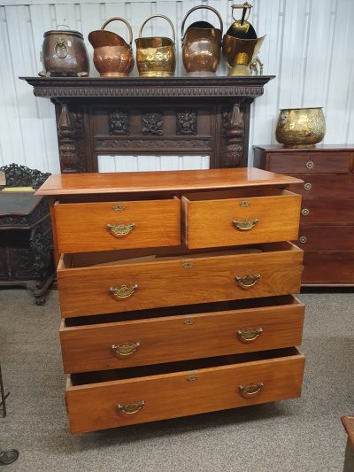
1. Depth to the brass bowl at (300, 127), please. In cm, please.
approximately 311.3 centimeters
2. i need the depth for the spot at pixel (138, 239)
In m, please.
approximately 2.105 meters
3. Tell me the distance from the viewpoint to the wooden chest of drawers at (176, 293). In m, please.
approximately 2.152 meters
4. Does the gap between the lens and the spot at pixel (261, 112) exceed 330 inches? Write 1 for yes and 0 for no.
0
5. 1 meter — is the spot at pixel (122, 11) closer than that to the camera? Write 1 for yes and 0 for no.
0
